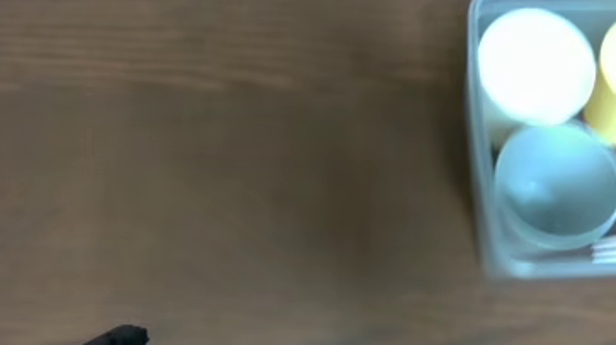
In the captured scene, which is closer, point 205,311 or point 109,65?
point 205,311

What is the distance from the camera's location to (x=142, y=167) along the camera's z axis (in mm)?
435

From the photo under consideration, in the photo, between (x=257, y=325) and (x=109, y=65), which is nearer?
(x=257, y=325)

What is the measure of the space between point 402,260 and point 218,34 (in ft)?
0.77

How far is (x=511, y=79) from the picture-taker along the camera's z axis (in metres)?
0.34

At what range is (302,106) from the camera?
436mm

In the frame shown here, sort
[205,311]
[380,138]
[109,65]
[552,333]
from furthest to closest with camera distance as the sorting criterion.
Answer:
[109,65] → [380,138] → [205,311] → [552,333]

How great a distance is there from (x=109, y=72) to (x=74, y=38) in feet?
0.15

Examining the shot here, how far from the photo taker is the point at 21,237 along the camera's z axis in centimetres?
42.8

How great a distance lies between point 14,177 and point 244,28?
0.662ft

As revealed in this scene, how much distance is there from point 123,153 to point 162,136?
0.100 ft

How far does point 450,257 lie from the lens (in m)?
0.38

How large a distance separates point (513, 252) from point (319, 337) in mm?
151

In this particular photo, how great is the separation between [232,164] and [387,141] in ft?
0.38

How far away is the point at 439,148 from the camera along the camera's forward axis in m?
0.41

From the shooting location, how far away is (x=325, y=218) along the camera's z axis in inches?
15.95

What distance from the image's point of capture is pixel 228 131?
1.431 ft

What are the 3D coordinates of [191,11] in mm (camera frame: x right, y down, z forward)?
(-93, -133, 476)

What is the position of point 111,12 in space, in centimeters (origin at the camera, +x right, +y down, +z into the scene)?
(-15.7, -13.1, 48.3)

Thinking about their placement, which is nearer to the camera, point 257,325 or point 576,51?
point 576,51

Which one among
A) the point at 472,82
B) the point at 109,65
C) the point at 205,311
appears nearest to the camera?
the point at 472,82

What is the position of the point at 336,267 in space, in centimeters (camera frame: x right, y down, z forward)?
(2.1, 6.7, 39.3)

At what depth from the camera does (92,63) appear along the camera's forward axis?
46.9 cm
